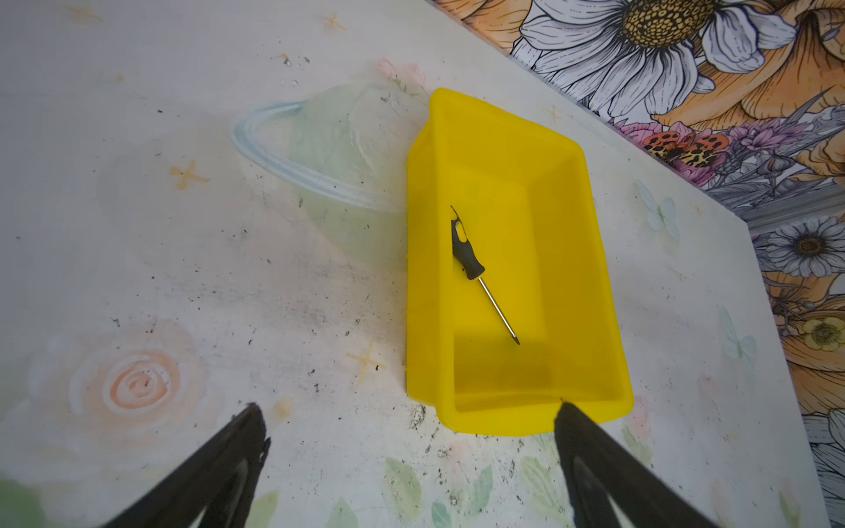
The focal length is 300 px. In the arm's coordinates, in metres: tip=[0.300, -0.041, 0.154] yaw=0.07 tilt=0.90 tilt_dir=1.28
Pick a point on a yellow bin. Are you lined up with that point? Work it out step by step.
Yellow bin: at (590, 256)
Where the gripper would land if it went straight down: (329, 397)
Offset right in the image: about 0.224 m
Offset up in the image: about 0.113 m
Image right, in the arm's axes = (cos(yaw), sin(yaw)) = (cos(0.07), sin(0.07)) = (0.998, 0.070)
Image up, in the arm's axes = (-sin(yaw), cos(yaw)) = (-0.070, 0.998)
Move = offset right * image right + offset up * image up = 0.224 * (0.998, 0.070) + 0.113 * (-0.070, 0.998) = (0.216, 0.128) m
New position = tip + move = (0.300, -0.041) + (0.216, 0.128) = (0.516, 0.087) m
Length of the move = sqrt(0.216^2 + 0.128^2) = 0.251 m
Lined up (within 0.02 m)? 0.251 >= 0.02, so no
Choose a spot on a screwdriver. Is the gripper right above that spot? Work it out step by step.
Screwdriver: at (480, 269)
Where the gripper would land if it went straight down: (329, 397)
Offset right in the image: about 0.134 m
Offset up in the image: about 0.104 m
Image right, in the arm's axes = (cos(yaw), sin(yaw)) = (cos(0.07), sin(0.07)) = (0.998, 0.070)
Image up, in the arm's axes = (-sin(yaw), cos(yaw)) = (-0.070, 0.998)
Move = offset right * image right + offset up * image up = 0.134 * (0.998, 0.070) + 0.104 * (-0.070, 0.998) = (0.126, 0.113) m
New position = tip + move = (0.300, -0.041) + (0.126, 0.113) = (0.426, 0.072) m
Length of the move = sqrt(0.126^2 + 0.113^2) = 0.169 m
Lined up (within 0.02 m)? 0.169 >= 0.02, so no
